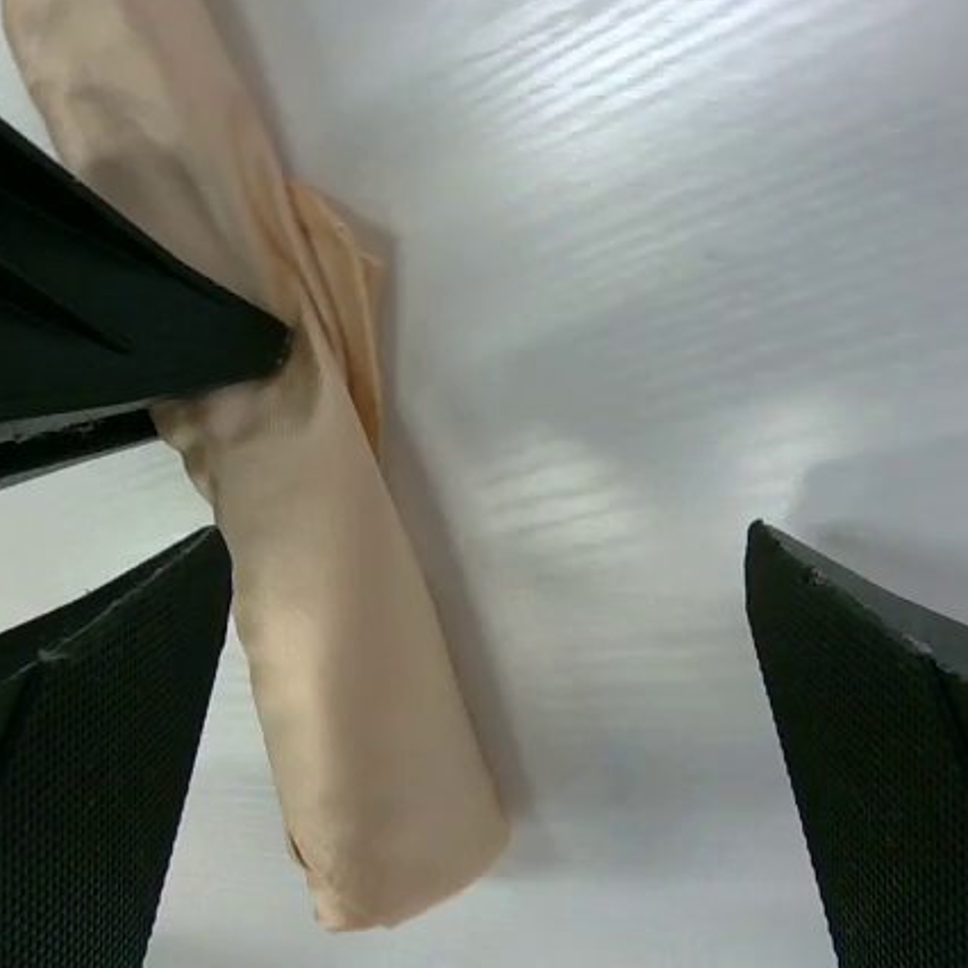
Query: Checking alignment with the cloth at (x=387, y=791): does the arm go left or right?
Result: left
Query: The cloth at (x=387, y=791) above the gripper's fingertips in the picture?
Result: no
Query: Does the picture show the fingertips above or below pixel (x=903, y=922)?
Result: above
